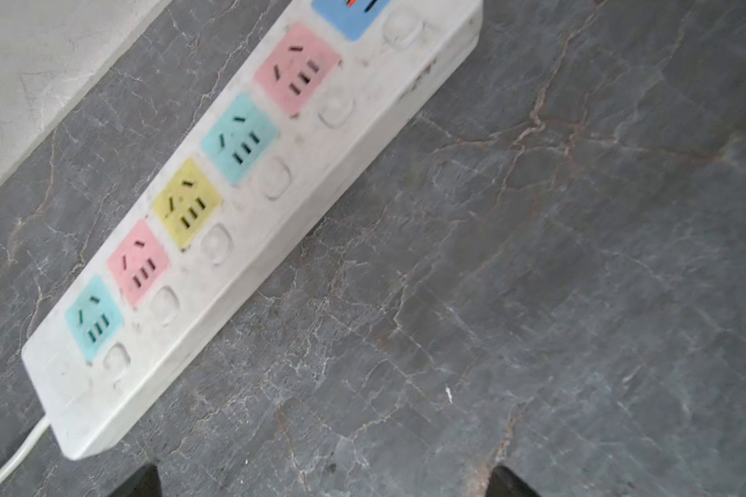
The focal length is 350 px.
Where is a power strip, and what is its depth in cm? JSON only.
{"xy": [369, 40], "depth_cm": 15.2}
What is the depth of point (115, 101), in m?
0.250
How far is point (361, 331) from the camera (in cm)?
17.5
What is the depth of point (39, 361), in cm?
19.8
